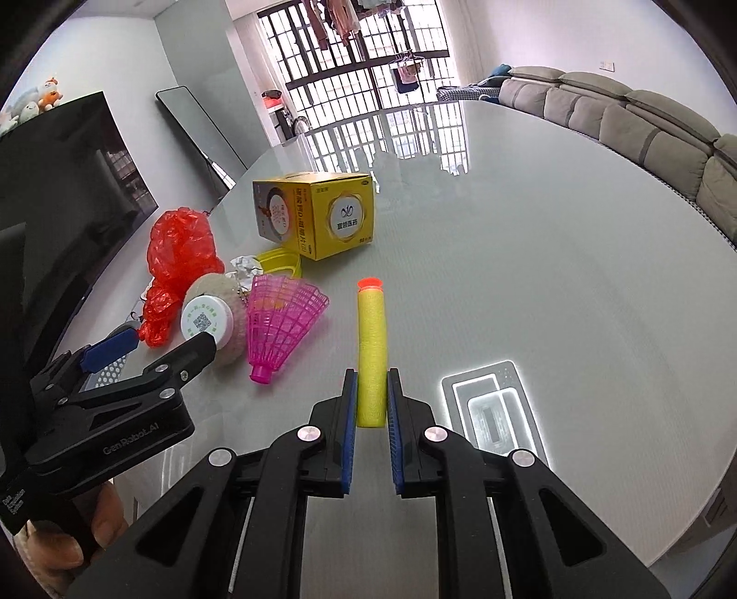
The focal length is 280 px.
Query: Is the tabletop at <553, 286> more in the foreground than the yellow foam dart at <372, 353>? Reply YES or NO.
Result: NO
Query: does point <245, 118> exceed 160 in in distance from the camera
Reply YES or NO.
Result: NO
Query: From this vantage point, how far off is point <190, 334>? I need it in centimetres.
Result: ~17.0 cm
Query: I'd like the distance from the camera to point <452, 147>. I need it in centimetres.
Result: ~42.2 cm
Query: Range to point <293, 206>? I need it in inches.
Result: ~8.7 in
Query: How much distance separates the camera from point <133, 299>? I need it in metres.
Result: ~0.947 m
